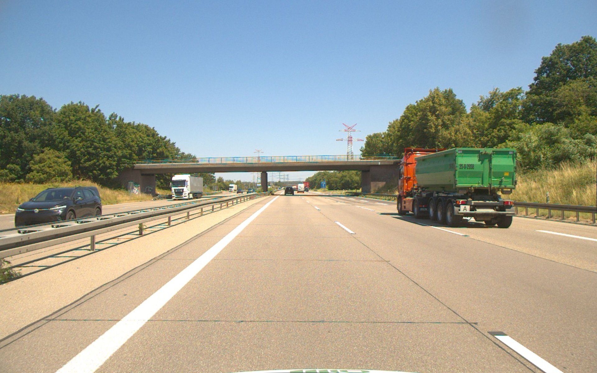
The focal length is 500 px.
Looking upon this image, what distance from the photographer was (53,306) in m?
6.47

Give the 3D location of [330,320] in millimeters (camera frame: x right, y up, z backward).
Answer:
(316, -1531, -5879)

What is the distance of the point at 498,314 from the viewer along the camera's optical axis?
6.18 metres

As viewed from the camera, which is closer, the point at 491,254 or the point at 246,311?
the point at 246,311

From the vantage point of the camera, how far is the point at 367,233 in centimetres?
1706

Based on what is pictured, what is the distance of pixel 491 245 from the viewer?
13.7 m

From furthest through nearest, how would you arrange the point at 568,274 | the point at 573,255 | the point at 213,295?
the point at 573,255 → the point at 568,274 → the point at 213,295

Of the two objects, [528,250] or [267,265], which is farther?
[528,250]

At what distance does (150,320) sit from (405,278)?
4.49 m

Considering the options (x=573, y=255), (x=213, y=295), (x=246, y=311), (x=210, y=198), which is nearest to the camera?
(x=246, y=311)

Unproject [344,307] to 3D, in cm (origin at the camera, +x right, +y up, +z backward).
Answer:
(53, -151, -637)

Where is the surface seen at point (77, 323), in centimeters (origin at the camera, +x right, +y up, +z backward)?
(-254, -150, -565)

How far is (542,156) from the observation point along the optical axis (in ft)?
134

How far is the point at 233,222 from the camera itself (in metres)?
21.6

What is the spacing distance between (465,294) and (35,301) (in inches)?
235

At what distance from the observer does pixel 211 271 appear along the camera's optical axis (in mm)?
9089

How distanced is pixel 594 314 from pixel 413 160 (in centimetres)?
2264

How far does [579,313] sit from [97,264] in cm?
832

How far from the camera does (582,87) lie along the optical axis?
59354 mm

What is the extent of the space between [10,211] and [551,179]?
4513 cm

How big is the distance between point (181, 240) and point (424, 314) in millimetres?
9729

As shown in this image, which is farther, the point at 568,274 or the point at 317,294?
the point at 568,274

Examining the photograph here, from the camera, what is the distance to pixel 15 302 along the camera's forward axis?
22.0ft
